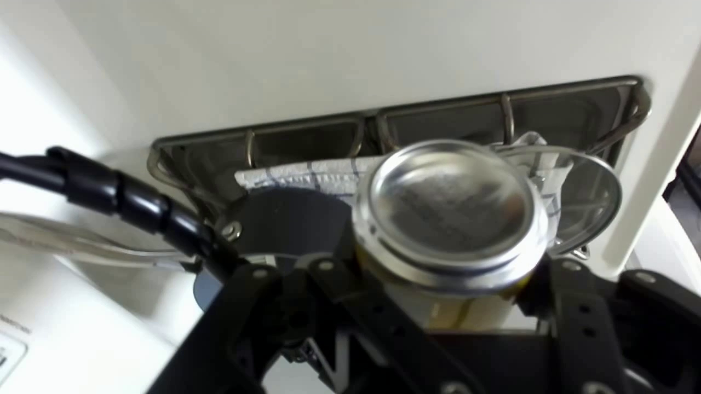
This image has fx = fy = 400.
Question: Estimate how far from the lens the point at x=51, y=100 is. Use millimetres. No need to be exact.
Answer: 355 millimeters

Question: I'd like to know which is nearer the camera: the point at x=531, y=204 or the point at x=519, y=23.
Answer: the point at x=531, y=204

Question: Checking: how far is the point at x=466, y=58 from my camera right now? Use millimetres. No need to be exact.
Answer: 304 millimeters

Question: The point at x=113, y=329 or the point at x=162, y=40: which one is farther away from the camera?
Answer: the point at x=113, y=329

Question: Give me the range from the camera to the point at x=615, y=352. Use millimetres. No need to be exact.
Answer: 80 millimeters

